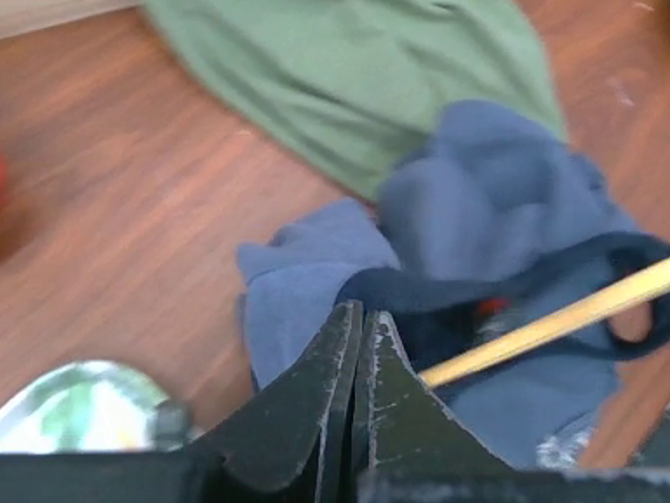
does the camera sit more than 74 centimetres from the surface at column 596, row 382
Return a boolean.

False

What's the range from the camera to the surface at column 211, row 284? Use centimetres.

Approximately 42.7 centimetres

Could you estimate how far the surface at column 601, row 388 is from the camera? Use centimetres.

Approximately 36.5 centimetres

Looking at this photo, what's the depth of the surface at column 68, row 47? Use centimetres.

Approximately 43.8 centimetres

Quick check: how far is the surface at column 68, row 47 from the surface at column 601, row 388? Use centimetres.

Approximately 38.3 centimetres

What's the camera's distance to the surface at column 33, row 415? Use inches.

Approximately 15.5 inches

